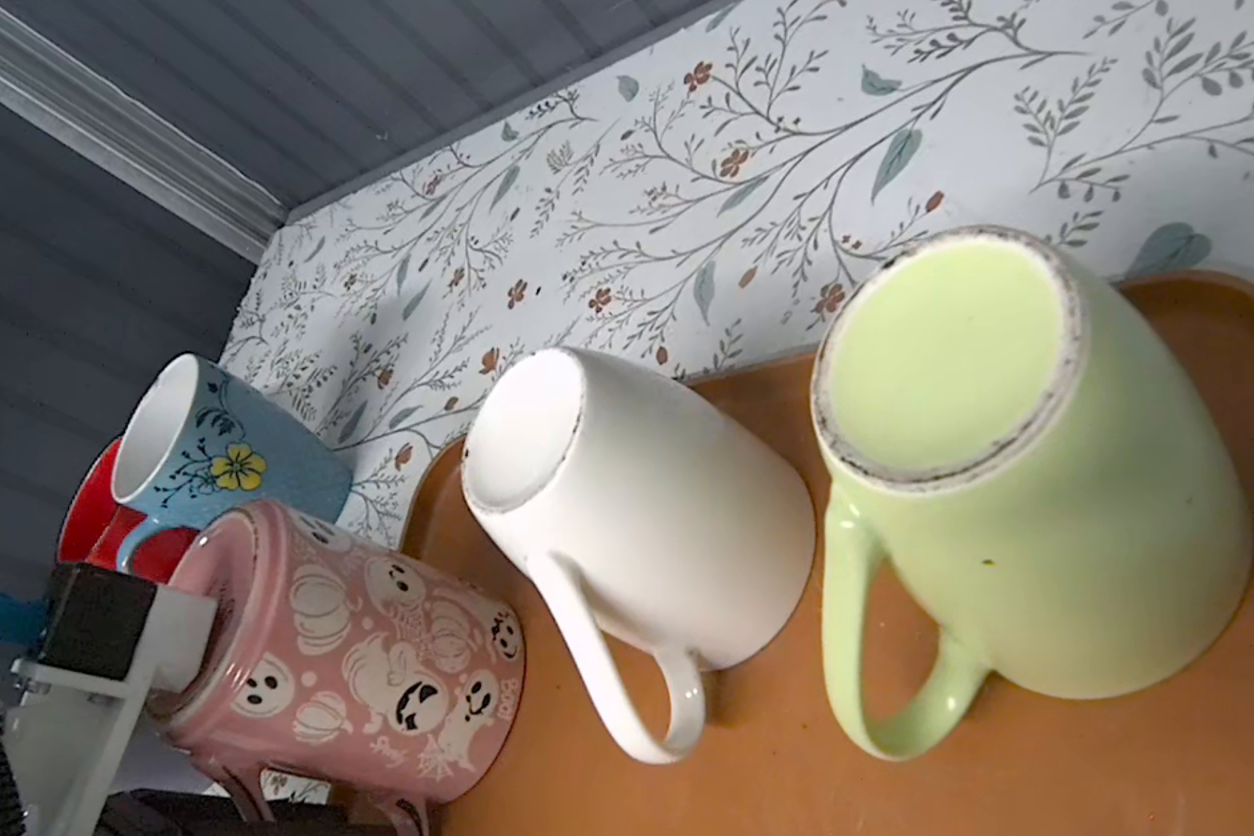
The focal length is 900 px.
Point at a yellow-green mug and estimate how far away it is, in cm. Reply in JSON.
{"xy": [1017, 431], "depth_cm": 16.2}
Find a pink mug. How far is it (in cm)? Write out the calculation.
Pixel: (360, 682)
Opposite edges: (217, 619), (475, 782)
Size in the image = sqrt((475 - 217)^2 + (782 - 619)^2) = 305 px
Actual size ≈ 11.8 cm
Depth = focal length * actual size / size in the image = 900 * 11.8 / 305 = 34.8 cm
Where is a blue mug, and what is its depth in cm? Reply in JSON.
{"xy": [217, 448], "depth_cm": 46.1}
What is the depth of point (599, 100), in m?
0.530
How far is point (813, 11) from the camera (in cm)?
43.4
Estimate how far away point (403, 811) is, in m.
0.354
